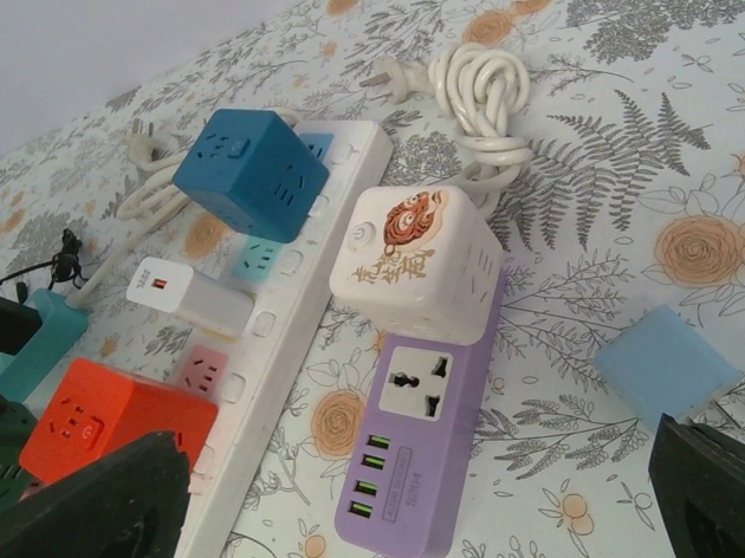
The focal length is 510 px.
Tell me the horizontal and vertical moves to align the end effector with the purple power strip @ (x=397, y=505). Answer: left 1.4 centimeters; down 12.0 centimeters
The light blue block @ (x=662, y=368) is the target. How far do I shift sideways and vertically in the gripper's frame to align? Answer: right 9.8 centimeters; down 5.4 centimeters
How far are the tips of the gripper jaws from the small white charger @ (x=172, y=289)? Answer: 23.5 centimeters
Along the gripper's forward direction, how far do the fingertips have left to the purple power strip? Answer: 9.1 centimeters
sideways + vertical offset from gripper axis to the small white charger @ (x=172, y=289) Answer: left 14.5 centimeters; down 5.5 centimeters
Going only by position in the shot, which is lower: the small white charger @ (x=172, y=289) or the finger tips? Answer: the finger tips
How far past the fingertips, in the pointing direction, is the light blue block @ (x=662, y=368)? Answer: 10.7 centimeters
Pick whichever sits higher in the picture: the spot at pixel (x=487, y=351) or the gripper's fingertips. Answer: the spot at pixel (x=487, y=351)
